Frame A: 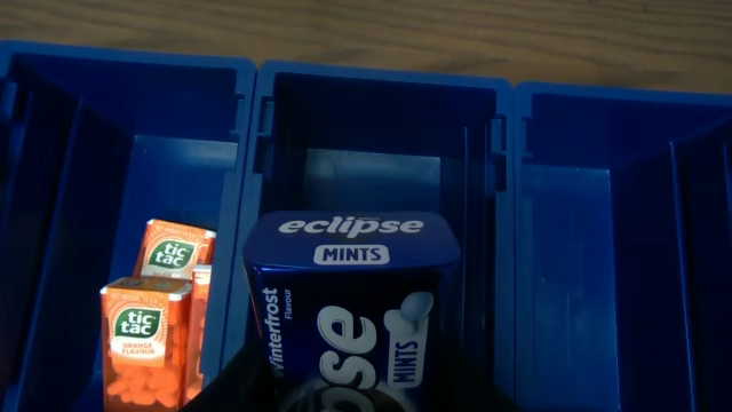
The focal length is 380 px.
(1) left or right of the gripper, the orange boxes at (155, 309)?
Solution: Left
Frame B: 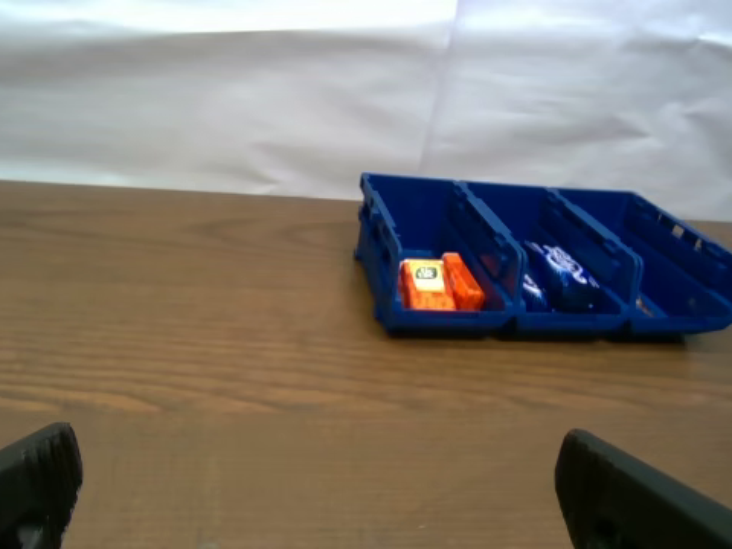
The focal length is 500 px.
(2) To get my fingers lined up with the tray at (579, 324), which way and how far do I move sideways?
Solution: Right 199 millimetres
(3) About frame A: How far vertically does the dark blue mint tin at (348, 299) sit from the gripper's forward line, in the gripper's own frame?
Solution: Up 33 millimetres
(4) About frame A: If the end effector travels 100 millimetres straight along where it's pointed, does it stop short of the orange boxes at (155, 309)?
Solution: No
